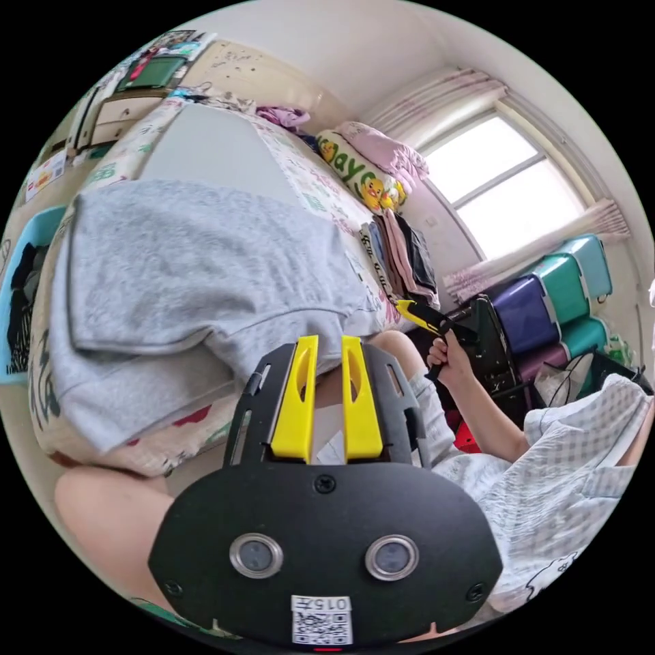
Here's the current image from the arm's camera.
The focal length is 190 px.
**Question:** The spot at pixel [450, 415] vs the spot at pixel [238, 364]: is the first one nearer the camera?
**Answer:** No

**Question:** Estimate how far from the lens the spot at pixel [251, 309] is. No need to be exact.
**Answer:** Around 219 millimeters

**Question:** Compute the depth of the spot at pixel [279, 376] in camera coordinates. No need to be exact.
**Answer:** Around 89 millimeters

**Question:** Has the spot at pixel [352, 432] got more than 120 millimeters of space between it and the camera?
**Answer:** No

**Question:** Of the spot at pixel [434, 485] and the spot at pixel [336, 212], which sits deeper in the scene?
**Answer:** The spot at pixel [336, 212]

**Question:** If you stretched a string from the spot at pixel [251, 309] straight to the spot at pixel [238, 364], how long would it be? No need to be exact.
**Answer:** Around 71 millimeters

